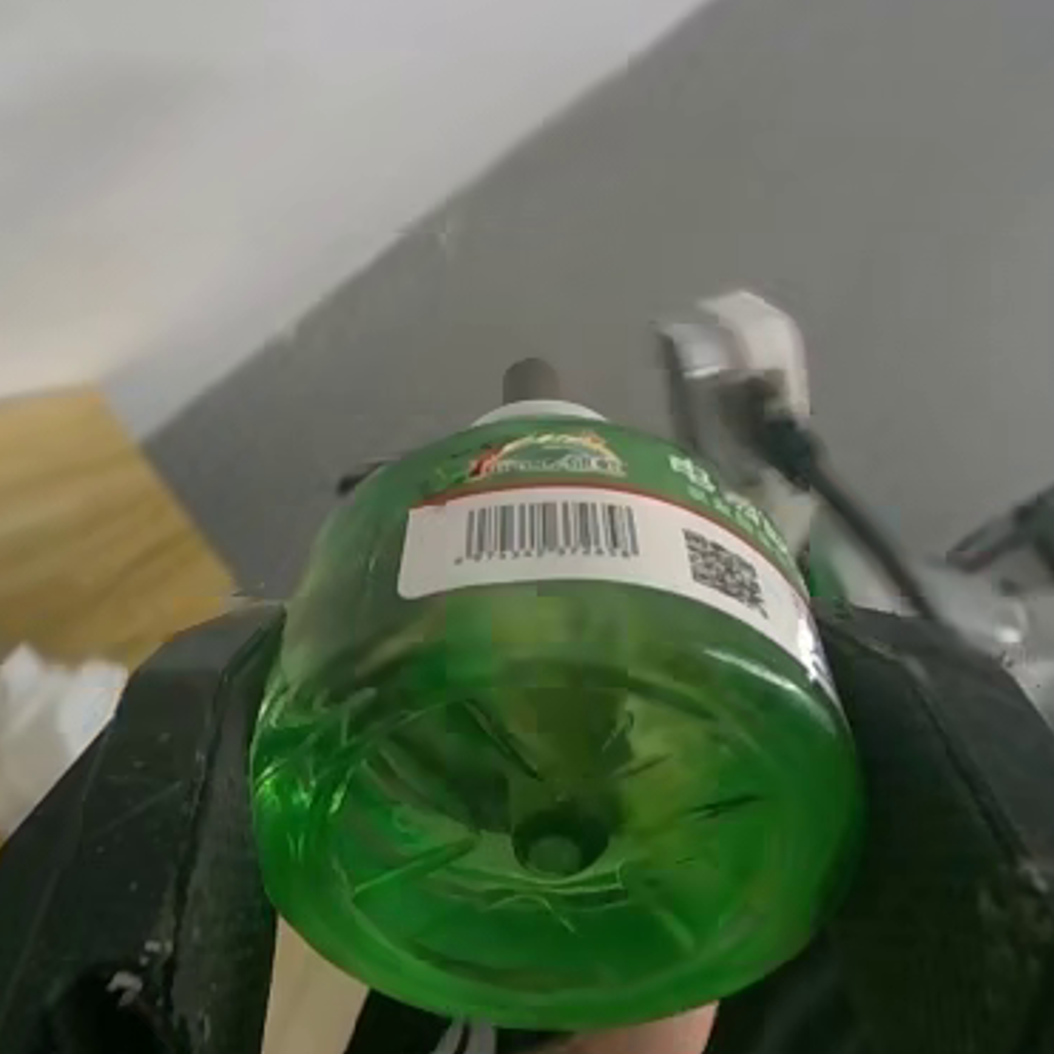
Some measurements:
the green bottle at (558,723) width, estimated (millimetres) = 42
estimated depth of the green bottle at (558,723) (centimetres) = 7.3
